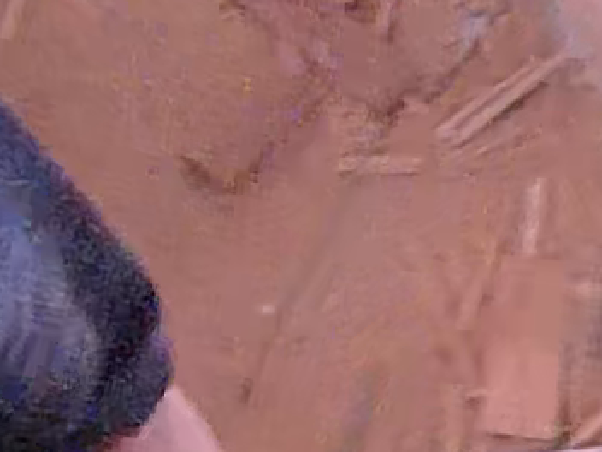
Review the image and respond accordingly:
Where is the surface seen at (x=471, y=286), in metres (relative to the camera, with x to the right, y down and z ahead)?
(0.259, 0.092, 1.506)

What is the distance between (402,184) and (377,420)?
387 mm

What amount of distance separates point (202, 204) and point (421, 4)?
50.2 centimetres

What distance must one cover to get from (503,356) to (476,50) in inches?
20.79

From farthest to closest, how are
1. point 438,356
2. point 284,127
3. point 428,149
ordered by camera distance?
point 284,127 → point 428,149 → point 438,356

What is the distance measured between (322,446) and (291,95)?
0.642 m

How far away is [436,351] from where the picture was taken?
1.463 m

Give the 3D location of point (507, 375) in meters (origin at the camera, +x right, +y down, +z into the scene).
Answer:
(0.297, 0.216, 1.426)

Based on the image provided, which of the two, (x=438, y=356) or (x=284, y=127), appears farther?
(x=284, y=127)

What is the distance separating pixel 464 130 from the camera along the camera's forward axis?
63.40 inches

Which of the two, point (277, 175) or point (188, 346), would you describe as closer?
point (188, 346)

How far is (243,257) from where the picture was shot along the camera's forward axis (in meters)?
1.626

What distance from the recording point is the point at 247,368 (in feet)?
4.969

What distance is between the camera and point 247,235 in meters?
1.656

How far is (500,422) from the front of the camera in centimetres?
141.4

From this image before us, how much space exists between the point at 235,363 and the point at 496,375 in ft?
1.290

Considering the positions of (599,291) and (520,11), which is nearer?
(599,291)

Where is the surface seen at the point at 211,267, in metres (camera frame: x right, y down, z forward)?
(-0.145, 0.068, 1.620)

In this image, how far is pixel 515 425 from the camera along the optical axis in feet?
4.619

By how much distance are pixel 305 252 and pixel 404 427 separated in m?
0.326

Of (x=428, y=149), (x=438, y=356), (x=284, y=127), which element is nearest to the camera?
(x=438, y=356)

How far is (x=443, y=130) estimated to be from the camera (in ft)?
5.293

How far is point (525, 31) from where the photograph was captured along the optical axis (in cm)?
165.4
